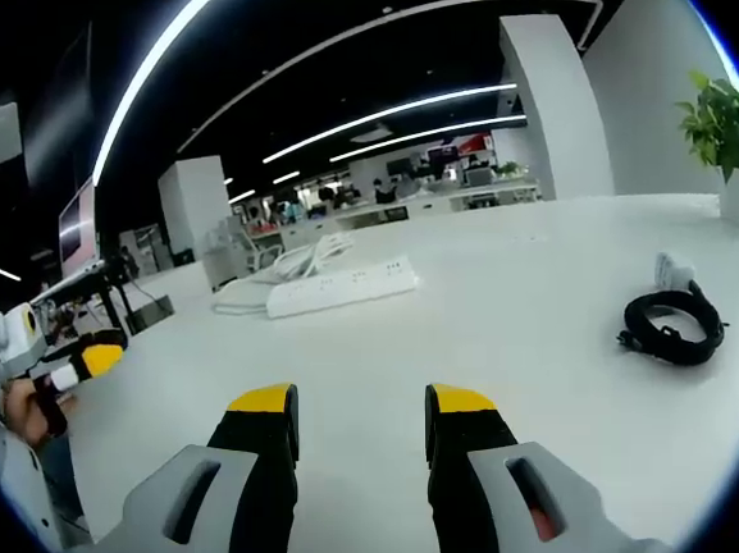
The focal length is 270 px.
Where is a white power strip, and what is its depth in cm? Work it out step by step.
Location: (323, 291)
Endpoints: (267, 304), (413, 272)
Apparent span = sqrt((413 - 267)**2 + (304 - 272)**2) = 149 px
Actual span ~ 20.0 cm
Distance from the camera = focal length * actual span / apparent span = 270 * 20.0 / 149 = 36.2 cm
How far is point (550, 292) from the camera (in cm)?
23.3
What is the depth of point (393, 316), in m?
0.28
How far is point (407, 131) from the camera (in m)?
4.51
